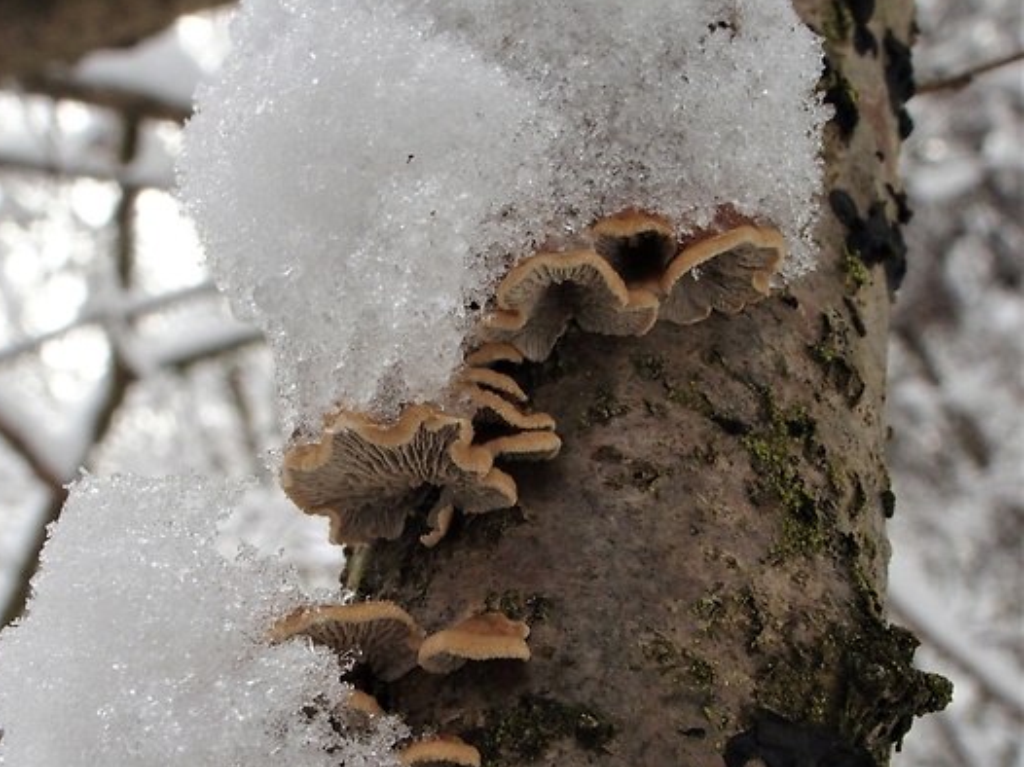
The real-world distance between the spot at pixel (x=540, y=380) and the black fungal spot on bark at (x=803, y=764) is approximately 6 cm.
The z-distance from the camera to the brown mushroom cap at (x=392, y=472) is 23 cm.
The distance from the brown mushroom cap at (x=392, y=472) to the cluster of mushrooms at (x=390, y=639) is 2 cm.
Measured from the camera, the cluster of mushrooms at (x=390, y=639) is 23 cm away.
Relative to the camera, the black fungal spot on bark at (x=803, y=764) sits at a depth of 22 cm.
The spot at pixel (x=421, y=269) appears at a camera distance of 22 cm.
